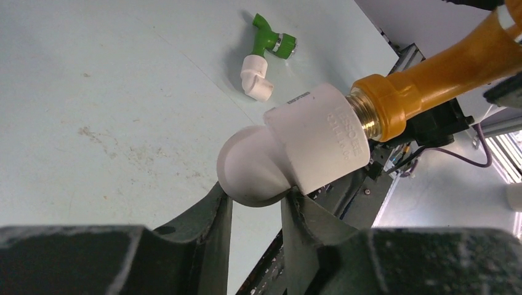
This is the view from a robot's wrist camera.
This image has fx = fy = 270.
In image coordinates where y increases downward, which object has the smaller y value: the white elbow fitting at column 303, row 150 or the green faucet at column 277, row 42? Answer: The green faucet.
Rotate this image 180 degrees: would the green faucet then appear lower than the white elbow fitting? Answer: Yes.
